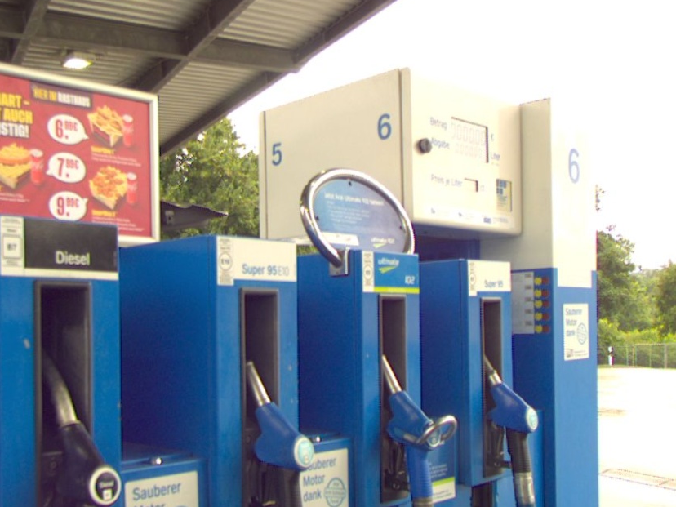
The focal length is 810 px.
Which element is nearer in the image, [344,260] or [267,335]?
[344,260]

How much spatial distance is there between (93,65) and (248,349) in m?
0.75

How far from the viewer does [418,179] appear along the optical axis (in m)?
2.03

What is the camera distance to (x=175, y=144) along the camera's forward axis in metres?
1.57

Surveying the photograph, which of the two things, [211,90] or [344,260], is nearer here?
[211,90]

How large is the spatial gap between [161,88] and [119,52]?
0.14 meters

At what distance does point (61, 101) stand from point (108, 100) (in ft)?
0.30

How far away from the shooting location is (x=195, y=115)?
1.55 meters

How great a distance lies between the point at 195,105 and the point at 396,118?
1.87 ft

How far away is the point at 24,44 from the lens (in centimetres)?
145

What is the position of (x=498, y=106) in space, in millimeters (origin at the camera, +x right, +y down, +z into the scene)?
(392, -351, 2160)

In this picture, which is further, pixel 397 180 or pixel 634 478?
pixel 634 478

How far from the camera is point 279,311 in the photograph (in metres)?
1.64

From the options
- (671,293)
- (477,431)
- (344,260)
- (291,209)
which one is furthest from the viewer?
(671,293)

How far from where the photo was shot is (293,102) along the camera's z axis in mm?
2230

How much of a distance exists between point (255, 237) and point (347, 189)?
0.33m

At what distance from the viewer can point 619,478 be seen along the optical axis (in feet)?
29.0

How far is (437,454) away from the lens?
10304mm

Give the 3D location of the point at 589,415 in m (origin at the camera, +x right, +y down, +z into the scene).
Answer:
(4.65, 2.95, 15.81)

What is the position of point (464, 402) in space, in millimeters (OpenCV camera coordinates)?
(1517, 1766, 10164)

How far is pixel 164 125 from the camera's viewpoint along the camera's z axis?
170cm

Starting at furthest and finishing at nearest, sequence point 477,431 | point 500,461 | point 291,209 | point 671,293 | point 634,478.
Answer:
1. point 671,293
2. point 477,431
3. point 500,461
4. point 634,478
5. point 291,209

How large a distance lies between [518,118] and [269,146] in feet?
2.16
